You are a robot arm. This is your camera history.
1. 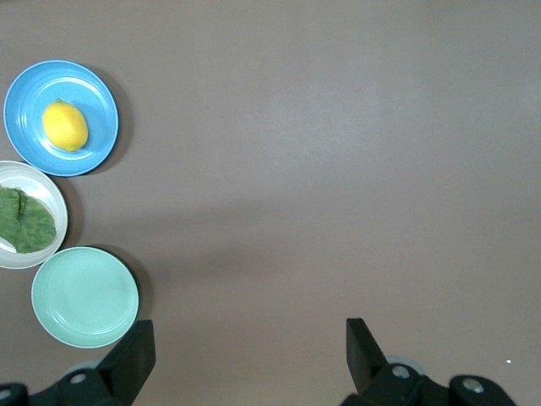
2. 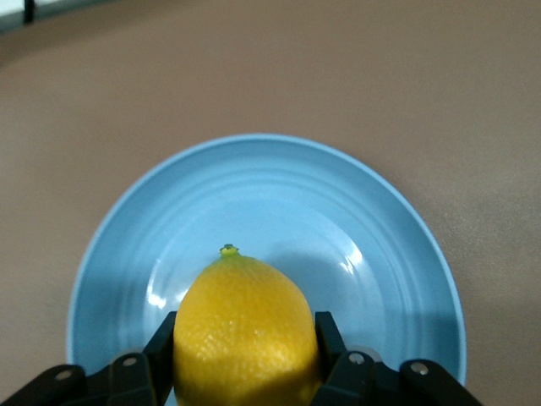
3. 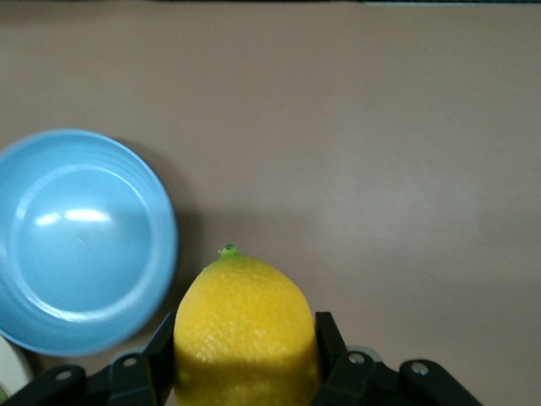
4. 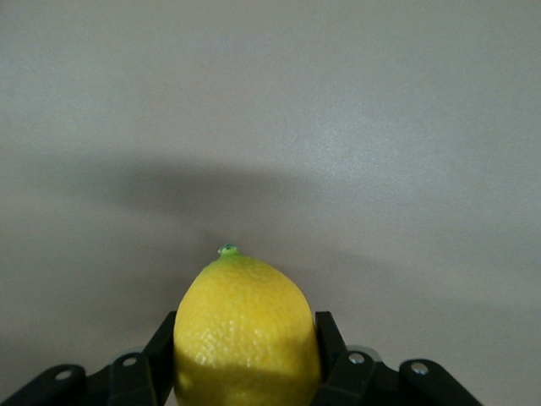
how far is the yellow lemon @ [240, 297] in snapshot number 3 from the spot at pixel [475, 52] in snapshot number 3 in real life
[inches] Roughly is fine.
around 13 inches
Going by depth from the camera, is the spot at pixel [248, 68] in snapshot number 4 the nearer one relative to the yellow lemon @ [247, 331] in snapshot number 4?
no
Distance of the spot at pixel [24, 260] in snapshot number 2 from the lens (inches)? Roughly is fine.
around 8 inches
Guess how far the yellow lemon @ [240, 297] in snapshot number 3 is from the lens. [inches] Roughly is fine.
around 5 inches
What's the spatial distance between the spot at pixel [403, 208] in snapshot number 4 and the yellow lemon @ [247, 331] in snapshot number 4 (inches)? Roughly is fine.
around 6 inches
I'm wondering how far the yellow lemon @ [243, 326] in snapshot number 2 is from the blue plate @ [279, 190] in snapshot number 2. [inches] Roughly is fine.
around 4 inches
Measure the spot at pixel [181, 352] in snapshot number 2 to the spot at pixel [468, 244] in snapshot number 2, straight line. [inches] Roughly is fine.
around 6 inches
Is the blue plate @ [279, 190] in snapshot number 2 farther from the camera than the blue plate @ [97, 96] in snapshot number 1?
no
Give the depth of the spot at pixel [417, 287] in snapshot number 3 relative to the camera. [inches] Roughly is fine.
around 12 inches
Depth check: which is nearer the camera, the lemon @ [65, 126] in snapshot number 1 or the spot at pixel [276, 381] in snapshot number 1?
the lemon @ [65, 126] in snapshot number 1
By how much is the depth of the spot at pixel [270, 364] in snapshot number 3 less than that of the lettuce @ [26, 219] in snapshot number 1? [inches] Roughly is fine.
19 inches
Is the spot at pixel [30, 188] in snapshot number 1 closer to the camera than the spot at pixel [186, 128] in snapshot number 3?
no
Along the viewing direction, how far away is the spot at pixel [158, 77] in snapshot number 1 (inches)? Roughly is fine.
around 23 inches
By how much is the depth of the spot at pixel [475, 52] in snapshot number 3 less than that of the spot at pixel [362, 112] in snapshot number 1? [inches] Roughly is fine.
11 inches
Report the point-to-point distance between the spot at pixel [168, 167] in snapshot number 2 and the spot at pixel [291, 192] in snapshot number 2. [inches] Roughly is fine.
around 3 inches
